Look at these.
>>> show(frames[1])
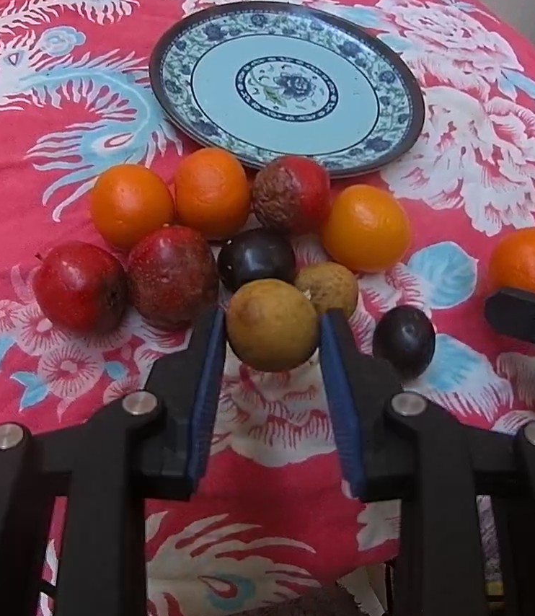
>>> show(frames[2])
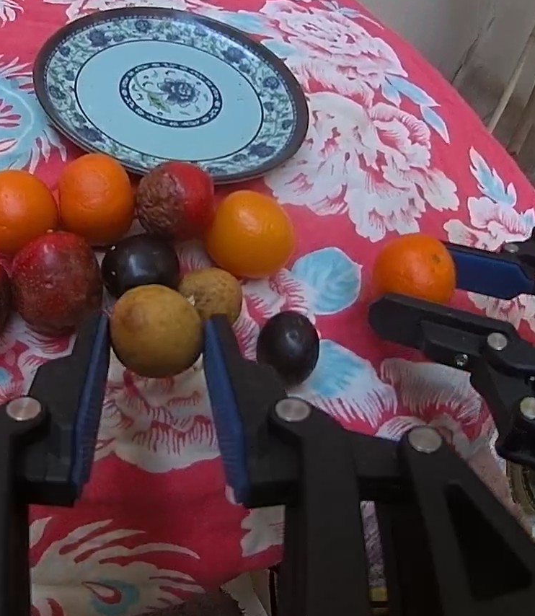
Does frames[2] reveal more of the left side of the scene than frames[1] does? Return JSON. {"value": "no"}
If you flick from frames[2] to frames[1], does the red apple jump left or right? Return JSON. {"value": "right"}
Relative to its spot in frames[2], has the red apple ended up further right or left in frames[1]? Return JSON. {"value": "right"}
